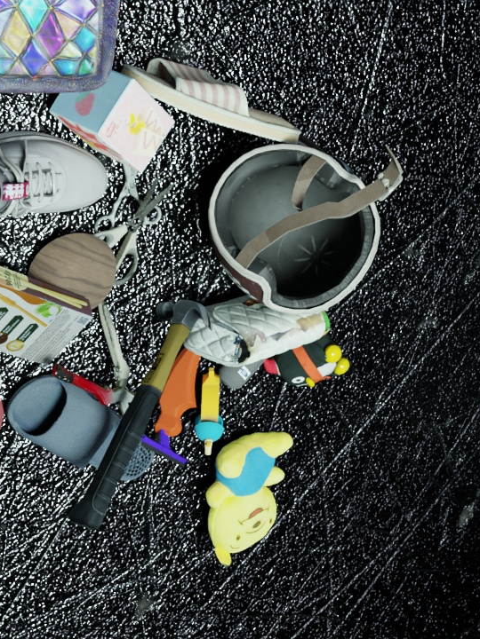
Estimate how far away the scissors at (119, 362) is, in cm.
109.7
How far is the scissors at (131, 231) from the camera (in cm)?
108.1
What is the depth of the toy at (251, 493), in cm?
135.1
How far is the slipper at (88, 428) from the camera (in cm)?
112.6
